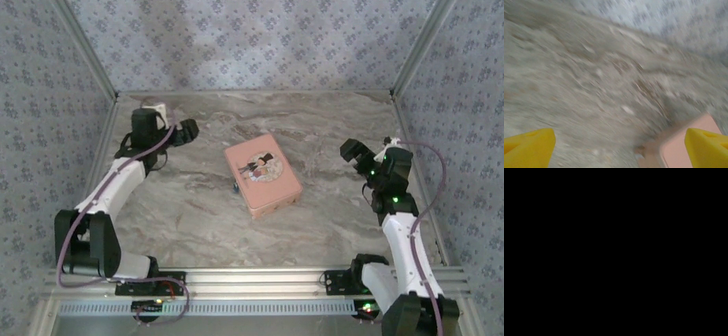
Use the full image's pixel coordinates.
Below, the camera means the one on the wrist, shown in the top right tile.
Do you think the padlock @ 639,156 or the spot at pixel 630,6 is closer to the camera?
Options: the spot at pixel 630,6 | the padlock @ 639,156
the padlock @ 639,156

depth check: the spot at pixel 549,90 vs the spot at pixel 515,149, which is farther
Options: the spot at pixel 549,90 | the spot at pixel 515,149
the spot at pixel 549,90

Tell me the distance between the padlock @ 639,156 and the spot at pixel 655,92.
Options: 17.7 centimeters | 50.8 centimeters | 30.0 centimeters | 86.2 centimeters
17.7 centimeters

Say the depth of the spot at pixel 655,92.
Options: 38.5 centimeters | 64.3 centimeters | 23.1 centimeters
38.5 centimeters

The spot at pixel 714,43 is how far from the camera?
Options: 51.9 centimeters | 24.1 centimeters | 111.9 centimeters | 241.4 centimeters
51.9 centimeters

